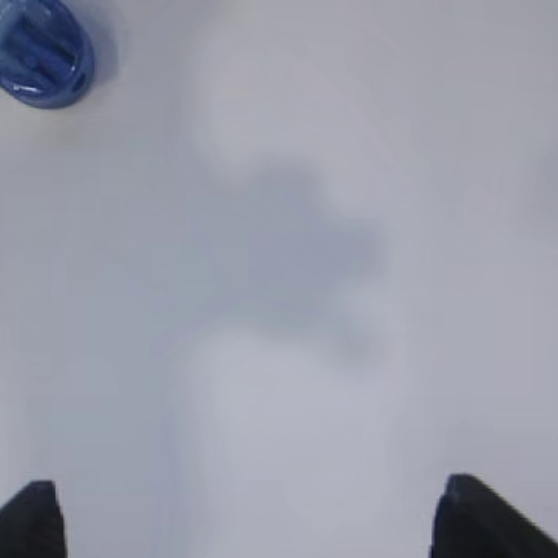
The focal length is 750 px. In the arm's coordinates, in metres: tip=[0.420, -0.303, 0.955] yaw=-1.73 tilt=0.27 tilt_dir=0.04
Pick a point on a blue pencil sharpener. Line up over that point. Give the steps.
Blue pencil sharpener: at (30, 47)
Where the gripper would land: (258, 337)
Error right in the image: about -0.079 m
Error up in the image: about 0.103 m
Image right, in the arm's axes = (cos(yaw), sin(yaw)) = (cos(-1.73), sin(-1.73)) = (-0.159, -0.987)
Image up, in the arm's axes = (-sin(yaw), cos(yaw)) = (0.987, -0.159)
Move = error right * image right + error up * image up = -0.079 * (-0.159, -0.987) + 0.103 * (0.987, -0.159) = (0.114, 0.062) m
Target = tip + move = (0.420, -0.303) + (0.114, 0.062) = (0.534, -0.241) m
Distance to move = sqrt(0.114^2 + 0.062^2) = 0.130 m
Lined up before moving (within 0.02 m)? 0.130 >= 0.02, so no
